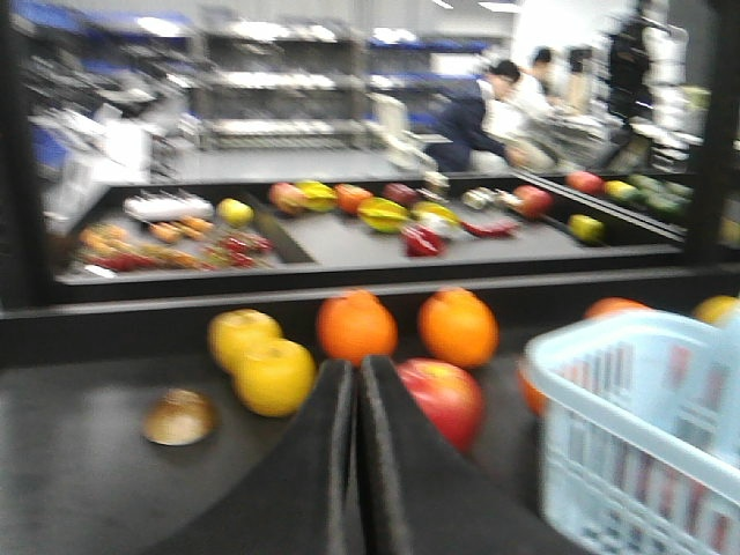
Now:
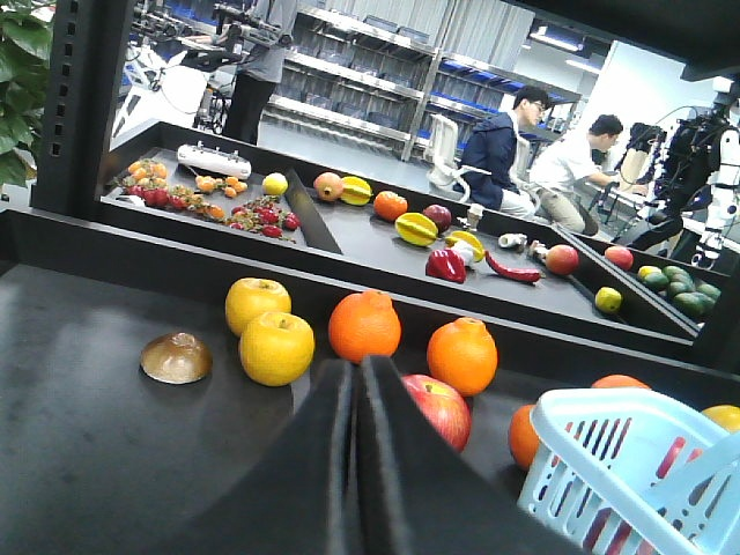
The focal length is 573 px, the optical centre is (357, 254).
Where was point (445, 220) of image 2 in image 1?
[410, 198]
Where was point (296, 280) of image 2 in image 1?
[279, 304]
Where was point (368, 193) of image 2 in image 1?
[331, 195]
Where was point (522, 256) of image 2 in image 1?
[495, 211]
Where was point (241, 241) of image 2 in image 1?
[217, 281]
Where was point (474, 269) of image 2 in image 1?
[453, 239]
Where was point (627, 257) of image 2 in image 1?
[594, 182]
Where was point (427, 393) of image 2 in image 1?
[430, 379]
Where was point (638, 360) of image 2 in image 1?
[628, 281]
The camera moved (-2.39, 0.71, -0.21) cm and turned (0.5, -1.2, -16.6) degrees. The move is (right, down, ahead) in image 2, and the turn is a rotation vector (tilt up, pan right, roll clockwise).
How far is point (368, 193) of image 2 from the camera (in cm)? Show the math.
In image 1: (331, 195)
Lens distortion: small
Corrected for the turn = (331, 195) rotated by (-0.5, 1.2, 16.6) degrees = (360, 197)
Parallax in x = 360 - 368 = -8 px, too small to triangulate
Depth ≈ 150.1 cm
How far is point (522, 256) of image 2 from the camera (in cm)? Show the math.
In image 1: (495, 211)
Lens distortion: small
Corrected for the turn = (495, 211) rotated by (-0.5, 1.2, 16.6) degrees = (513, 259)
Parallax in x = 513 - 522 = -9 px, too small to triangulate
Depth ≈ 153.8 cm
